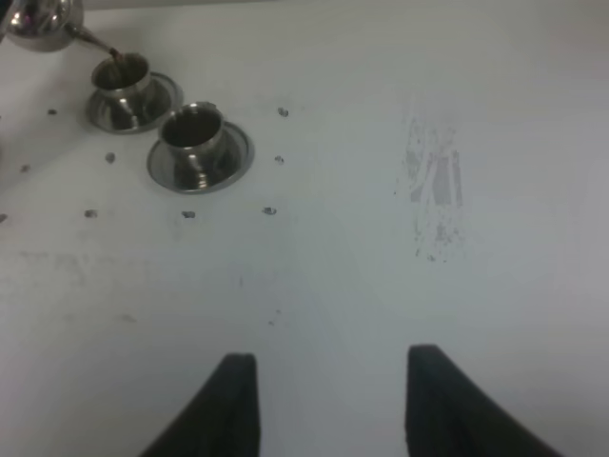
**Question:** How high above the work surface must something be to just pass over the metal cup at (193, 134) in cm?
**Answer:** 4.3cm.

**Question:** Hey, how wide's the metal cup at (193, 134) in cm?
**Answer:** 4.8cm.

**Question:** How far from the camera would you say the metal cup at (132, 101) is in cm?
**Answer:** 56.6cm.

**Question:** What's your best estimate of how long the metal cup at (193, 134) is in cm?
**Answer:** 6.9cm.

